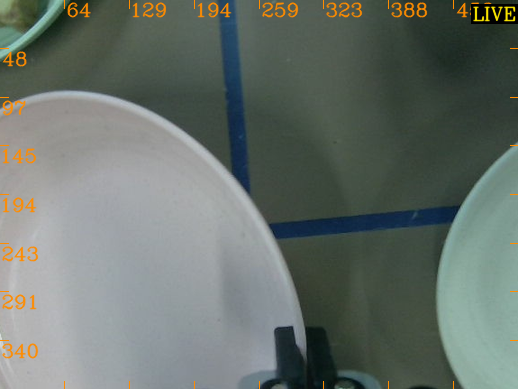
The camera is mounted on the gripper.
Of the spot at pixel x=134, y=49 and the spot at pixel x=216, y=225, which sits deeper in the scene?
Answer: spot at pixel x=134, y=49
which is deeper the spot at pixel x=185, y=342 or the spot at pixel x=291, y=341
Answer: spot at pixel x=185, y=342
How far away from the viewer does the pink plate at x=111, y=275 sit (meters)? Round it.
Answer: 0.22
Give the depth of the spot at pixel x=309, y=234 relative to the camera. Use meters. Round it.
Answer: 0.25
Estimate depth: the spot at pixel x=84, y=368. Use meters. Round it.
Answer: 0.23
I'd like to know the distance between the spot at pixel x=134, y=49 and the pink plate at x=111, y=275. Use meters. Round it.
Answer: 0.13
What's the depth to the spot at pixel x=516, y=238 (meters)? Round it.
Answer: 0.24
